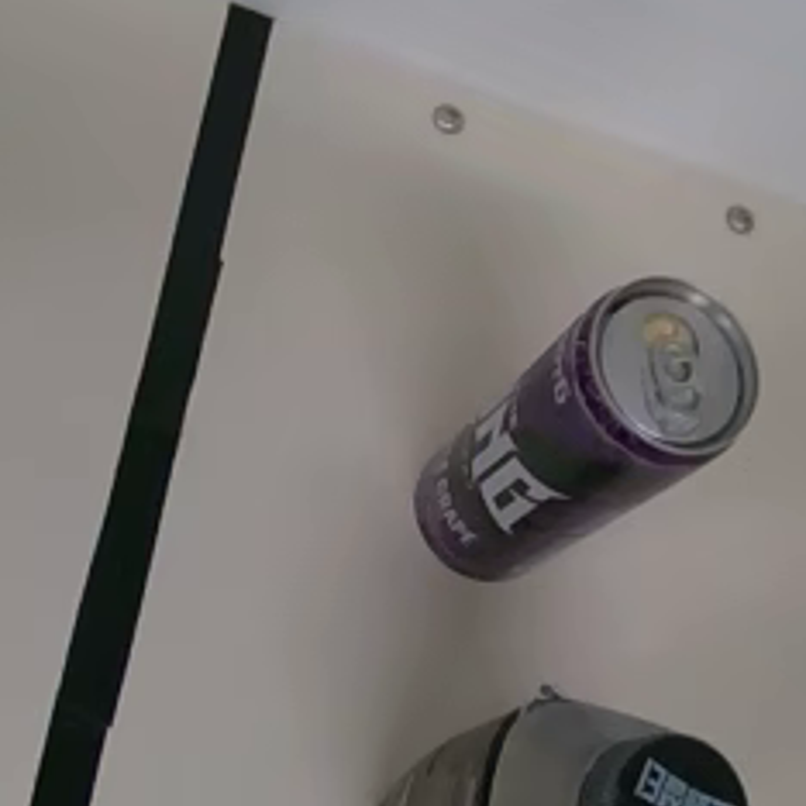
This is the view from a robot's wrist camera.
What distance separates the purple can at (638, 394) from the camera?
roughly 380 millimetres
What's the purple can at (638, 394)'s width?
roughly 52 millimetres
